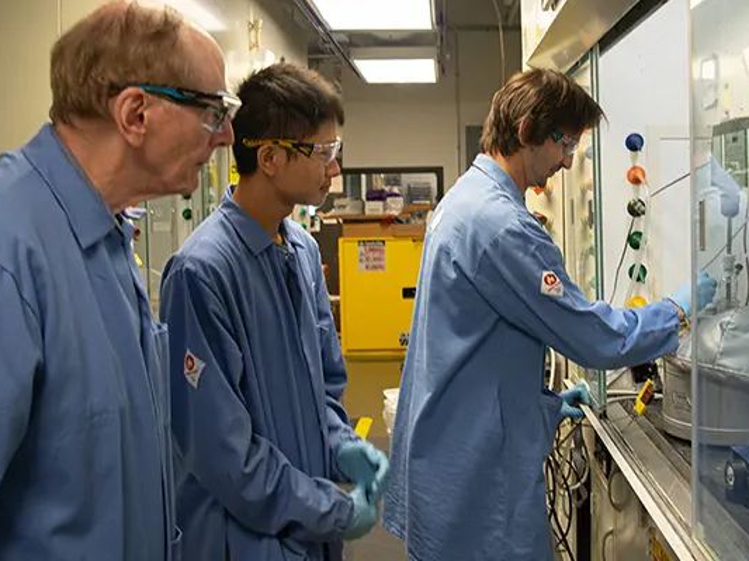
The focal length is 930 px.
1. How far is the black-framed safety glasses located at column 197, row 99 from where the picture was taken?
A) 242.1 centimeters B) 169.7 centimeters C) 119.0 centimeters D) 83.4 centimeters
C)
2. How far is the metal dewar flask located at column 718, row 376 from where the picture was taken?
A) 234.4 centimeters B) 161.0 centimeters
B)
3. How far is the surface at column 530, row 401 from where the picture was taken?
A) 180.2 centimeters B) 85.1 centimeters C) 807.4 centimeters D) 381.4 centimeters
A)
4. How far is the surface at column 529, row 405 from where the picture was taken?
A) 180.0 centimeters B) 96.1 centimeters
A)
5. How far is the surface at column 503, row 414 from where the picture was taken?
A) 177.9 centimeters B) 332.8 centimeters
A)
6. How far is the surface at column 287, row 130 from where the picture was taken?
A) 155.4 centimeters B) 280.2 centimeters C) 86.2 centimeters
A)
